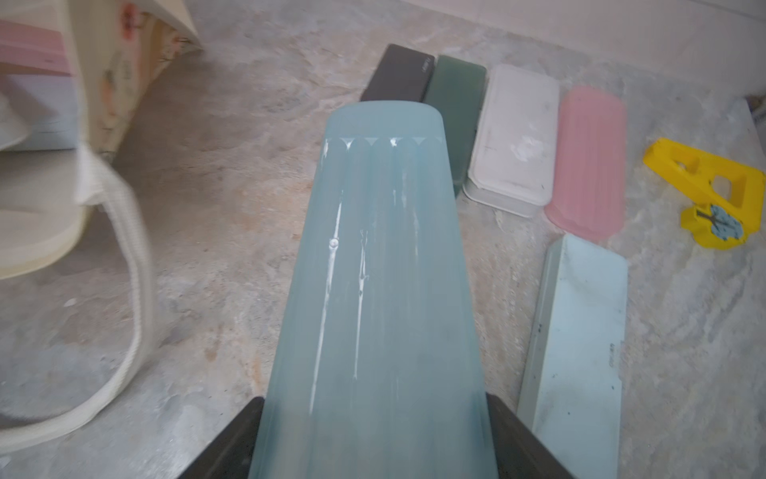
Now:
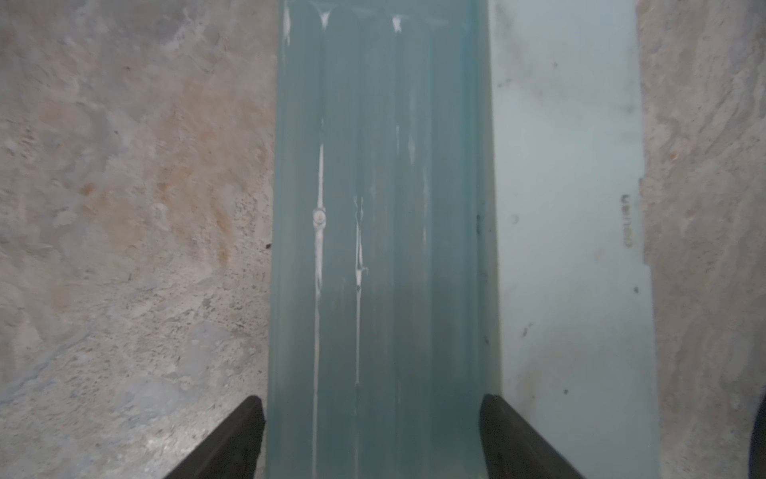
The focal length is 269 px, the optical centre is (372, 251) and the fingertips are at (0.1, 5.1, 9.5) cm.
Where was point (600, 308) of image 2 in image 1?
[592, 387]
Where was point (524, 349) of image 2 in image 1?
[551, 383]
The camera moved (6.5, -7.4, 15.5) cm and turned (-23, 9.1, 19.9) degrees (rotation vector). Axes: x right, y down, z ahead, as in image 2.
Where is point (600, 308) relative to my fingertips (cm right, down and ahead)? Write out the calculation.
In image 1: (592, 387)
Lens distortion: small, but non-square pixels can throw off triangulation
Estimated depth ≈ 10.4 cm
Right of the camera = (x − centre x) × depth ÷ focal length = (600 − 372) × 10.4 ÷ 269 = 8.8 cm
Down from the camera = (y − centre y) × depth ÷ focal length = (308 − 251) × 10.4 ÷ 269 = 2.2 cm
Offset = (right, down, depth) − fingertips = (8.8, 2.2, 10.4) − (0.1, 5.1, 9.5) = (8.7, -2.9, 0.9) cm
Between the fingers? no
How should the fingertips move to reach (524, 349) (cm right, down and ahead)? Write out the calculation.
In image 1: (551, 383)
Lens distortion: small, but non-square pixels can throw off triangulation
Estimated depth ≈ 10.0 cm
Right of the camera ≈ 5.7 cm
Down from the camera ≈ 3.4 cm
Offset = (right, down, depth) − fingertips = (5.7, 3.4, 10.0) − (0.1, 5.1, 9.5) = (5.6, -1.7, 0.5) cm
Between the fingers? no
